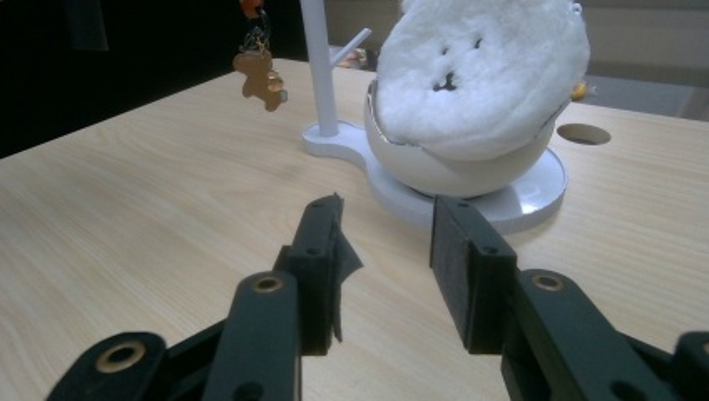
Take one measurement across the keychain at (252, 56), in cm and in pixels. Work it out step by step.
Physical span ≈ 3.4 cm
Opposite edges: (232, 62), (269, 52)
Apparent span = sqrt((269 - 232)^2 + (62 - 52)^2) = 38 px
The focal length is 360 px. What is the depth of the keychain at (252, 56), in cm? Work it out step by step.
Depth = focal length * physical span / apparent span = 360 * 3.4 / 38 = 32.2 cm
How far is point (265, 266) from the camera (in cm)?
25.7
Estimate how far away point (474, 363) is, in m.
0.188
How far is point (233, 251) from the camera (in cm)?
27.1
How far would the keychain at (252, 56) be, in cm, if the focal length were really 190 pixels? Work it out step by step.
Depth = focal length * physical span / apparent span = 190 * 3.4 / 38 = 17.0 cm
